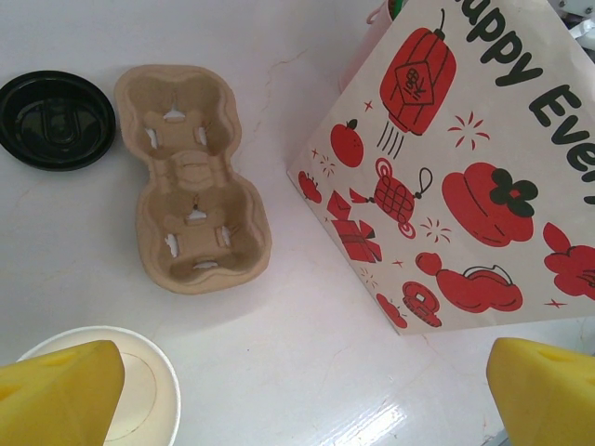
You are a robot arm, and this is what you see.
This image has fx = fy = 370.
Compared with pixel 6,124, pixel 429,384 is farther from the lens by 72 mm.
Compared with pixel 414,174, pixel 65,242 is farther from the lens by 41 mm.
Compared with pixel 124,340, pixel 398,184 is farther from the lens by 69 mm.
